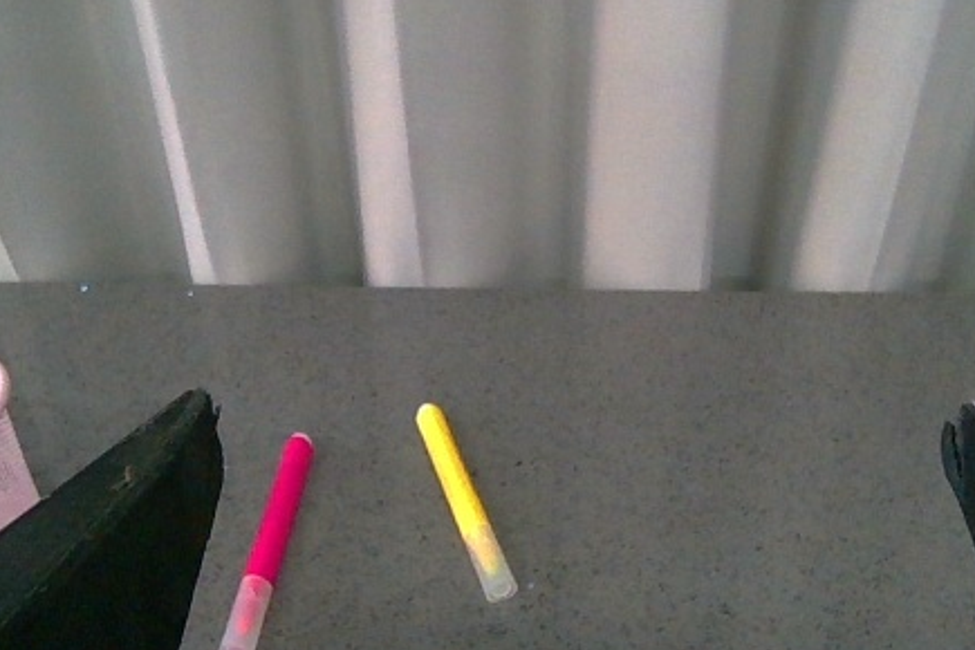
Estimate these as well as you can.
In the image from the wrist camera, what shift lines the gripper up on the pink pen at (270,543), in centimetres?
Needs 12.1 cm left and 28.6 cm down to point at the pink pen at (270,543).
what's the forward distance to the pink pen at (270,543) from the fingertips along the gripper's axis
Give it in centimetres.
Still 22.3 cm.
